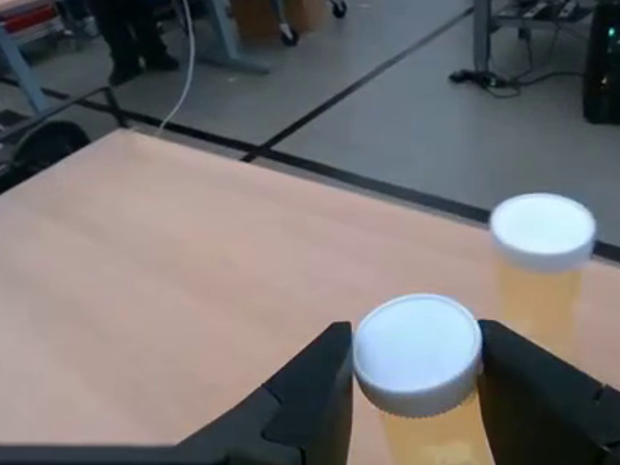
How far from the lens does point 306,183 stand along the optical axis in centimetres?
28.2

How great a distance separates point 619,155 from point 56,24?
432.8 centimetres

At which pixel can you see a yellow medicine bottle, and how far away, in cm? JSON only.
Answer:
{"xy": [418, 393], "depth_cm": 9.0}

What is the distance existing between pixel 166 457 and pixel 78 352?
20.3 cm

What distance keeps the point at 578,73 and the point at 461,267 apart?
2.71 meters

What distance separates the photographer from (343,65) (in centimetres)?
311.0

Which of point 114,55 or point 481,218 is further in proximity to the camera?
point 114,55

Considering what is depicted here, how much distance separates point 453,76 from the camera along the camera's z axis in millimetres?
2655

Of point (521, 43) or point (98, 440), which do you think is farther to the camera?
point (521, 43)

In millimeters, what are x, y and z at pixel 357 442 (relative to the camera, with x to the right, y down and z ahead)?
(15, 66, 158)

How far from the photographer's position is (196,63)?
3.58 m

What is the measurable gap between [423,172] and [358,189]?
280mm

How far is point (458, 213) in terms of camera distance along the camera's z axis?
1.82 m

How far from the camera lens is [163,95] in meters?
3.26

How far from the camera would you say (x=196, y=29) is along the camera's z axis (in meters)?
3.83

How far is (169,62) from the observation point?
11.817 ft

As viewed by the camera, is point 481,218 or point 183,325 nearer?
point 183,325

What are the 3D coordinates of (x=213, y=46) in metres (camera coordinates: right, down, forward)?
(-0.643, -1.264, 3.608)
